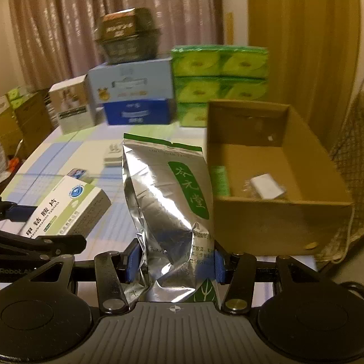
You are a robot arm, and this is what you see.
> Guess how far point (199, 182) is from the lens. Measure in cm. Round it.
14 cm
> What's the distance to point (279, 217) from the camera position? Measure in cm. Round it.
24 cm
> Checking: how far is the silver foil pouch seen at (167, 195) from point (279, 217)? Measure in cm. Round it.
18 cm
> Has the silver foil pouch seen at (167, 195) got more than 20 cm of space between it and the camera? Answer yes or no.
no
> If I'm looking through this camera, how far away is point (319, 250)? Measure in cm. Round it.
28 cm
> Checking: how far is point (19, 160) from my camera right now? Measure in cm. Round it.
101 cm
